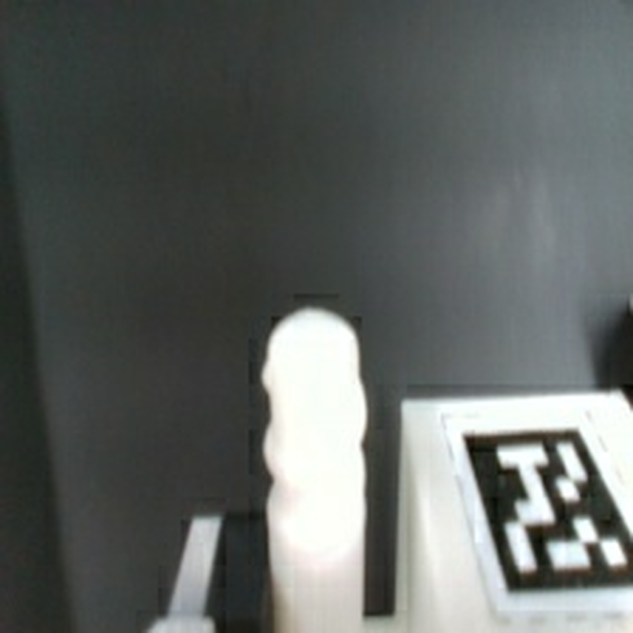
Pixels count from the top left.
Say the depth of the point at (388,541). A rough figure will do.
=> 16 cm
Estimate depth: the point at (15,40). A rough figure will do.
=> 18 cm
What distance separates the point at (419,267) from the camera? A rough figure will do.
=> 17 cm
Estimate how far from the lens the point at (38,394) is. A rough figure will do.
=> 17 cm
